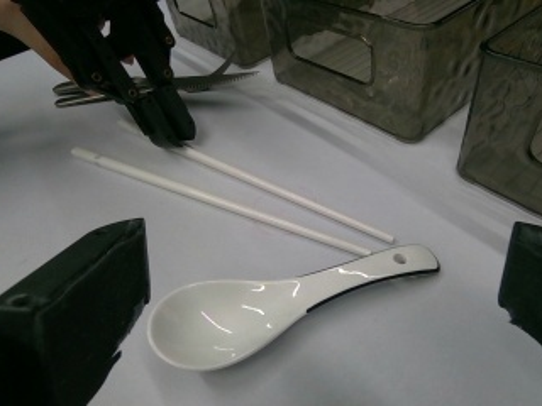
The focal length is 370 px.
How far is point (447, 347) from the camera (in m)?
0.15
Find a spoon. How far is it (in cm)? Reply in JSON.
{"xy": [217, 318], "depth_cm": 16.9}
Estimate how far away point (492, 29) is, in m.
0.23
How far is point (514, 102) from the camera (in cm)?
16.4
